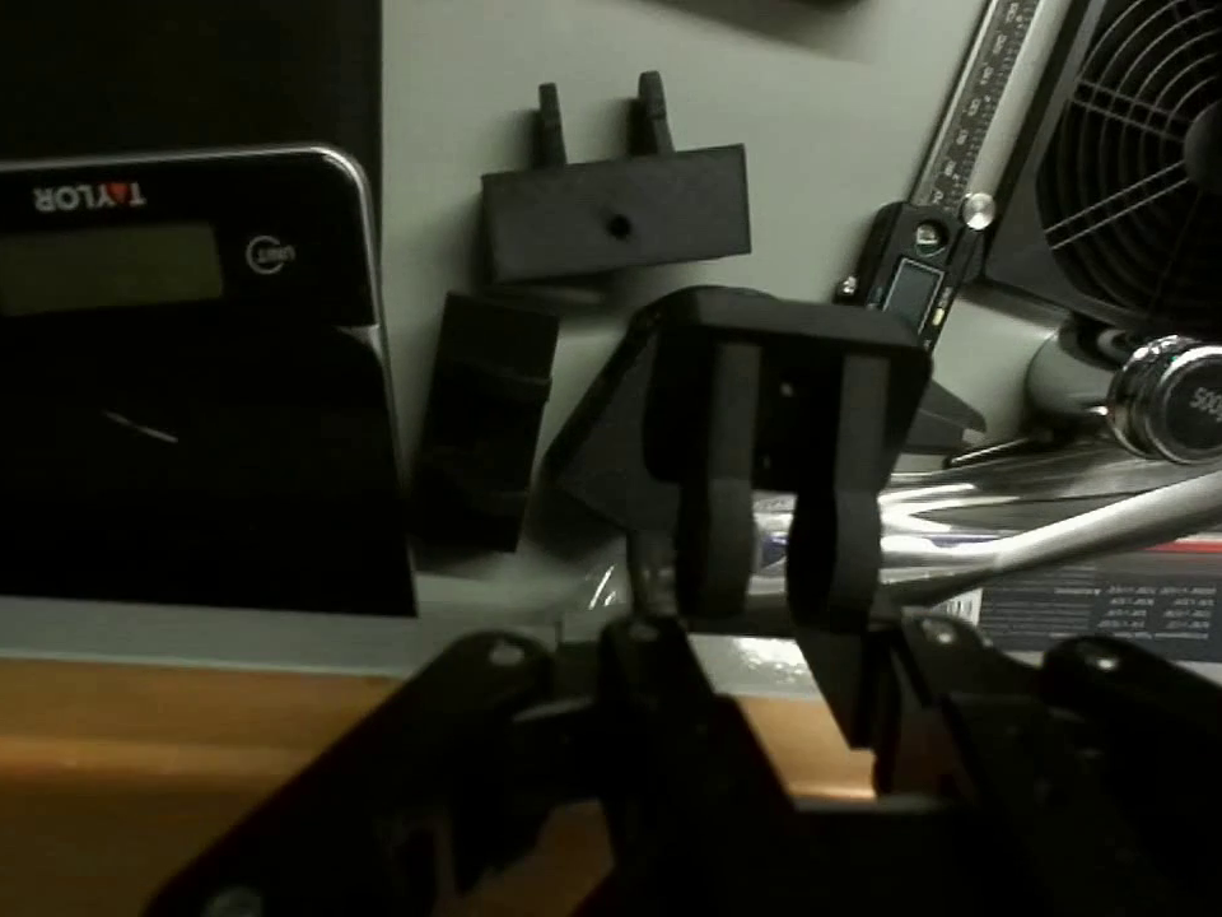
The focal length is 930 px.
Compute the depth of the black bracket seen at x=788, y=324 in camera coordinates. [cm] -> 13.5 cm
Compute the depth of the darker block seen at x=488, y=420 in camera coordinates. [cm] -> 28.1 cm
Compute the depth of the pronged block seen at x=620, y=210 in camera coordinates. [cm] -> 26.5 cm
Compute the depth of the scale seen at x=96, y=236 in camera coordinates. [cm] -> 25.4 cm
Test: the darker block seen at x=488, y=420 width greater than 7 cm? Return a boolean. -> false
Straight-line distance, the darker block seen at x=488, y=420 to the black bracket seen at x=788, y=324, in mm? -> 157 mm
